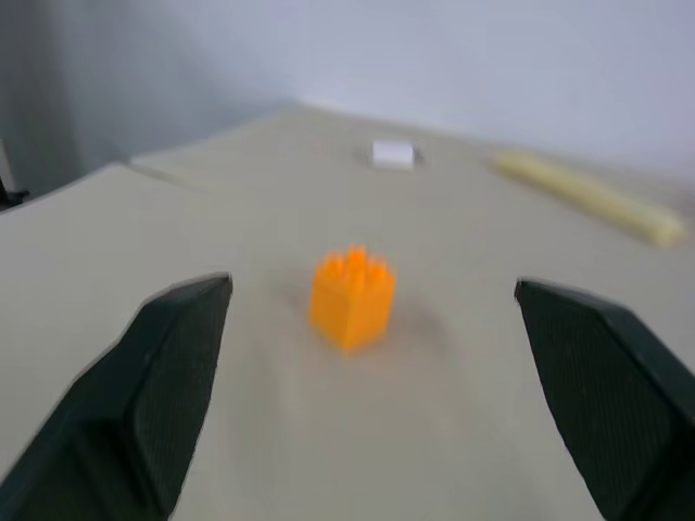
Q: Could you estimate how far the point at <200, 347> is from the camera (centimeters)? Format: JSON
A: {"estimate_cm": 8.1}
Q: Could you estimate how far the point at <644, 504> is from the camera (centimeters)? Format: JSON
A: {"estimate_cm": 6.1}
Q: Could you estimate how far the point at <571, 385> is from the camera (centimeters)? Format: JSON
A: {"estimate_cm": 7.7}
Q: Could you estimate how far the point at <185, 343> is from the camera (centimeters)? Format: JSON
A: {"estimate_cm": 7.3}
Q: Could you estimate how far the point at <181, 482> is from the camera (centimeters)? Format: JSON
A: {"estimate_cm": 7.1}
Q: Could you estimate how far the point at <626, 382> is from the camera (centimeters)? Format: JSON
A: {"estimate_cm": 6.4}
